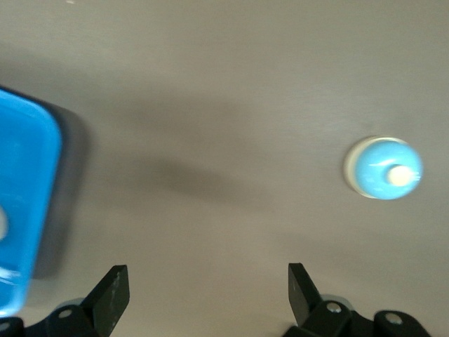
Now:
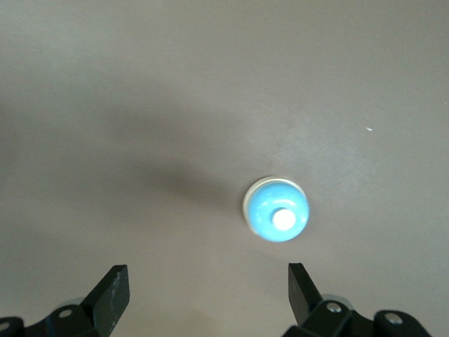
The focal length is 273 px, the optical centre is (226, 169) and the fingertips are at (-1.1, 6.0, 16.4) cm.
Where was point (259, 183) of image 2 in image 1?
[361, 145]
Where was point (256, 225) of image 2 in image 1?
[368, 186]
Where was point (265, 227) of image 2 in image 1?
[379, 186]
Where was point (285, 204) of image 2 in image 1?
[397, 161]
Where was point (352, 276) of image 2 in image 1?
out of view
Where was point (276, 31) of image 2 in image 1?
out of view
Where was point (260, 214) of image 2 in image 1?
[371, 175]
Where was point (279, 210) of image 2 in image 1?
[393, 167]
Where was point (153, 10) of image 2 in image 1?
out of view
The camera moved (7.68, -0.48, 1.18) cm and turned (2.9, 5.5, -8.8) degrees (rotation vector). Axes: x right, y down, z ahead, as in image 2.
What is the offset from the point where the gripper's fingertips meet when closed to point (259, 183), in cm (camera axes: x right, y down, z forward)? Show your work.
Match in image 1: (361, 145)
Lens distortion: small
Corrected for the turn = (361, 145) rotated by (-2.9, -5.5, 8.8) degrees = (331, 178)
Disparity in x = 331 − 259 = 72 px
Pixels from centre = 331 − 226 = 105 px
Depth = (focal length × move right − pixels from centre × move ahead) ÷ disparity = (273 × 7.68 − 105 × 1.18) ÷ 72 = (2096.64 − 123.9) ÷ 72 = 1972.74 ÷ 72 = 27.4 cm
Right of the camera = (x − centre x) × depth ÷ focal length = (259 − 226) × 27.4 ÷ 273 = 3.3 cm
Down from the camera = (y − centre y) × depth ÷ focal length = (183 − 169) × 27.4 ÷ 273 = 1.4 cm
From the fingertips = (right, down, depth) − fingertips = (3.3, 1.4, 27.4) − (-1.1, 6.0, 16.4) = (4.4, -4.6, 11.0) cm
If I closed now, would that point be between the fingertips? no
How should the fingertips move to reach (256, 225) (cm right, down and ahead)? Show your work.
Match in image 1: (368, 186)
Lens distortion: small
Corrected for the turn = (368, 186) rotated by (-2.9, -5.5, 8.8) degrees = (332, 218)
Disparity in x = 332 − 256 = 76 px
Pixels from centre = 332 − 226 = 106 px
Depth = (focal length × move right − pixels from centre × move ahead) ÷ disparity = (273 × 7.68 − 106 × 1.18) ÷ 76 = (2096.64 − 125.08) ÷ 76 = 1971.56 ÷ 76 = 25.9 cm
Right of the camera = (x − centre x) × depth ÷ focal length = (256 − 226) × 25.9 ÷ 273 = 2.8 cm
Down from the camera = (y − centre y) × depth ÷ focal length = (225 − 169) × 25.9 ÷ 273 = 5.3 cm
From the fingertips = (right, down, depth) − fingertips = (2.8, 5.3, 25.9) − (-1.1, 6.0, 16.4) = (3.9, -0.7, 9.5) cm
If I closed now, would that point be between the fingertips? no
